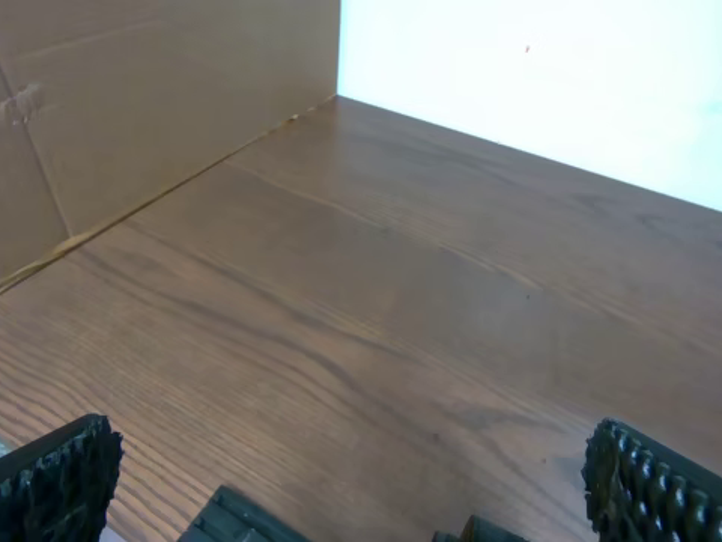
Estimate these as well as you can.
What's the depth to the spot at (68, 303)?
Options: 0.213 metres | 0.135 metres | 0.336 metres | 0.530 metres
0.530 metres
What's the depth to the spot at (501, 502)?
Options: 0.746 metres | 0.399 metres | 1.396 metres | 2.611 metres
0.399 metres
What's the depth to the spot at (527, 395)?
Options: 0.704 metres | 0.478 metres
0.478 metres
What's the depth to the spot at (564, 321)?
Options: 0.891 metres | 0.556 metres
0.556 metres
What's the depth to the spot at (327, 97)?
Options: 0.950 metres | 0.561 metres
0.950 metres
